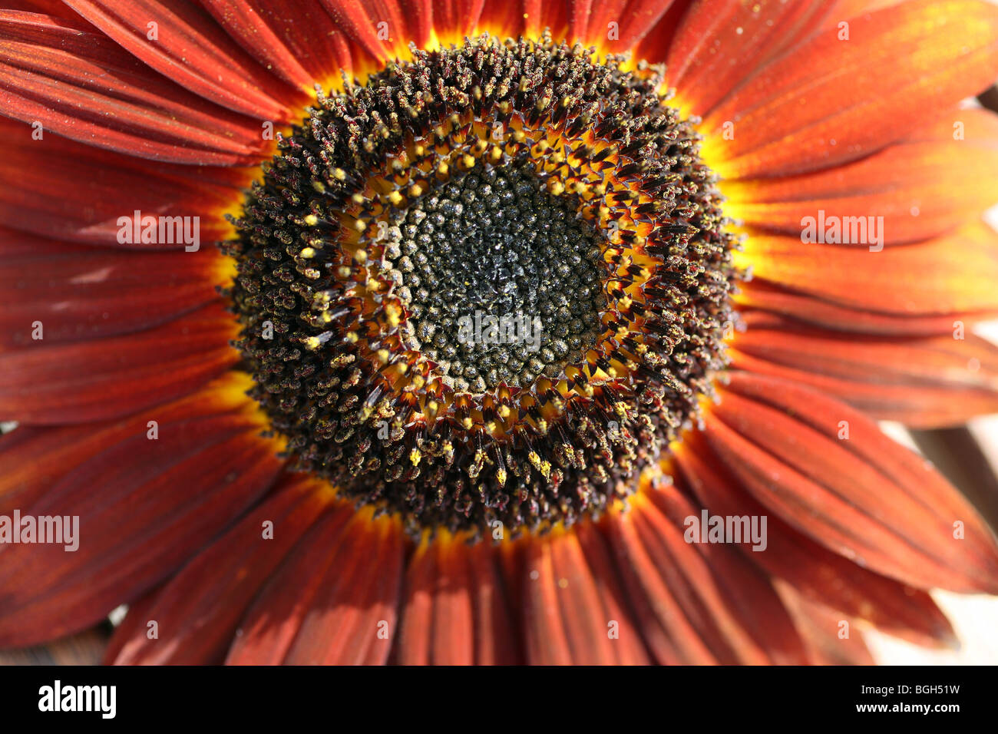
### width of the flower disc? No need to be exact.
About 51 mm, judging by the image.

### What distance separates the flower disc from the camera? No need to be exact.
It's 113 mm away.

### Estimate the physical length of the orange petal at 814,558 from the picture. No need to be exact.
About 36 mm.

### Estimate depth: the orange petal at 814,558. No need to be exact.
It's roughly 124 mm from the lens.

